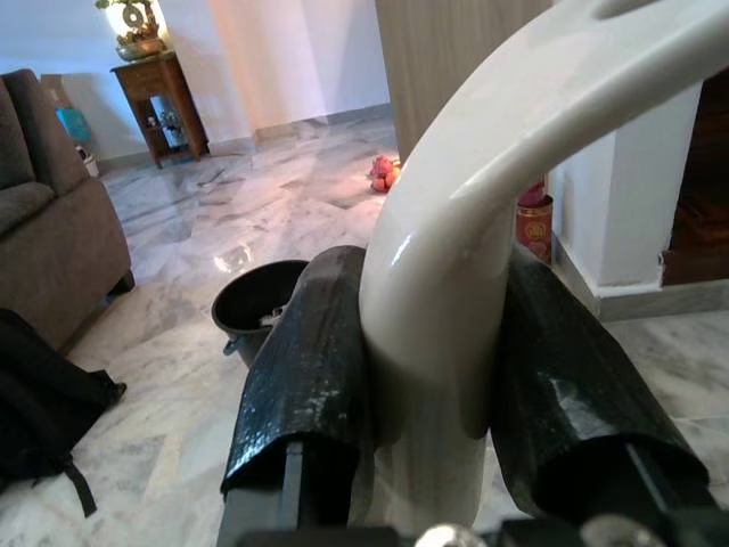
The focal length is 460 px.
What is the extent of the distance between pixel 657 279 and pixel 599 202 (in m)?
0.24

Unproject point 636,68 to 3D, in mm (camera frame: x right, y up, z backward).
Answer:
(37, 27, -62)

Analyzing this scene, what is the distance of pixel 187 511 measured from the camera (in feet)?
3.15

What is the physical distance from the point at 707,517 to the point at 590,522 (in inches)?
0.64

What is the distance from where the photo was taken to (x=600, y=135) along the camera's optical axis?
0.229 ft

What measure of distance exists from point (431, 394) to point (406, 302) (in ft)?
0.05

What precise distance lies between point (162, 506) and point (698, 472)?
113.4 centimetres

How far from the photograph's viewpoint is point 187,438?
112.0 centimetres

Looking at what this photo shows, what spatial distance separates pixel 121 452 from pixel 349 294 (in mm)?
1292

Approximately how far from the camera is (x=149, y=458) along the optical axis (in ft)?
3.59

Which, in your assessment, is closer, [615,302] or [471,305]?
[471,305]

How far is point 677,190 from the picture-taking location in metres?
0.97

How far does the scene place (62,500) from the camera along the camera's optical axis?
1054mm

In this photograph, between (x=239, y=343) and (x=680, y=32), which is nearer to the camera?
(x=680, y=32)

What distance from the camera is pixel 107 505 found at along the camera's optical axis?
1019 millimetres

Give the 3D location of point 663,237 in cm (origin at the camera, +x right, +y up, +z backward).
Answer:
(67.0, 6.7, -102.9)

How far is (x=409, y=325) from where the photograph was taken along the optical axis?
6.0 centimetres

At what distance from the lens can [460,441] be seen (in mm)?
75

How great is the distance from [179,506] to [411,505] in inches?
42.42

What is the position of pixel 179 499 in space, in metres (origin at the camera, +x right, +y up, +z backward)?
(-0.399, -0.499, -0.985)
